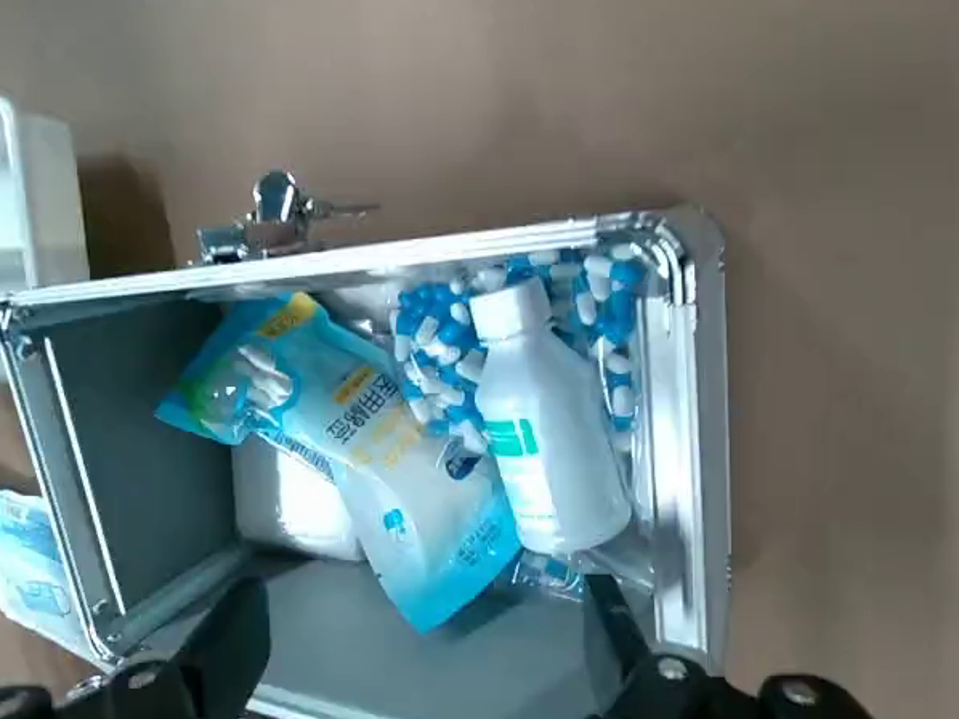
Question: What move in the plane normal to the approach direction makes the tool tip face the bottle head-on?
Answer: right: 0.034 metres; up: 0.038 metres

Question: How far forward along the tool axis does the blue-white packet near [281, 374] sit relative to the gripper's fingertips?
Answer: around 0.115 metres

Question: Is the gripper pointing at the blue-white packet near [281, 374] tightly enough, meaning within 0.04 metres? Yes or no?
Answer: no

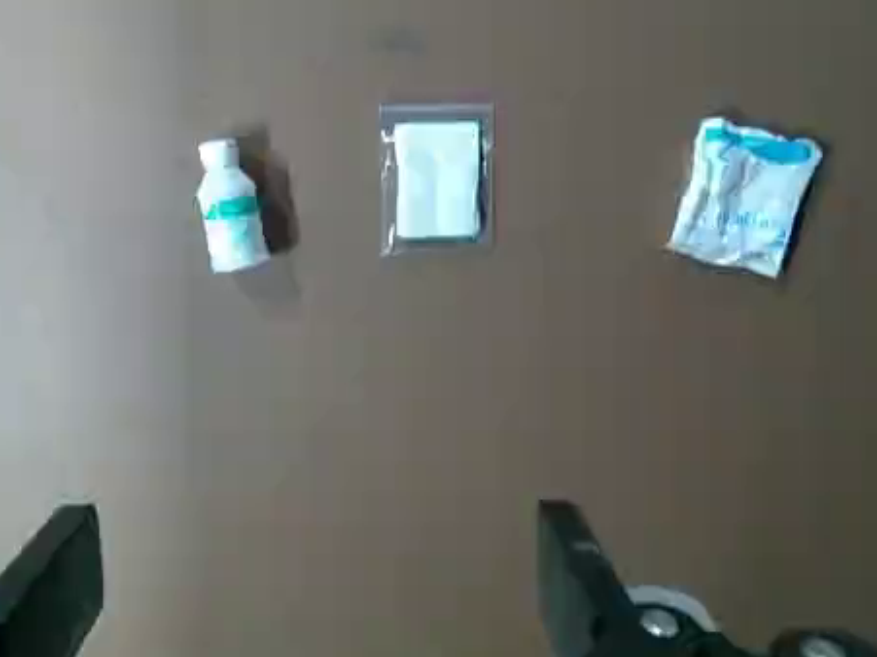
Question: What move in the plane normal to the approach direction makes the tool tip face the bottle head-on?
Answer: left: 0.097 metres; up: 0.046 metres

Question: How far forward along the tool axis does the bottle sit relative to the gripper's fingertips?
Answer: around 0.420 metres

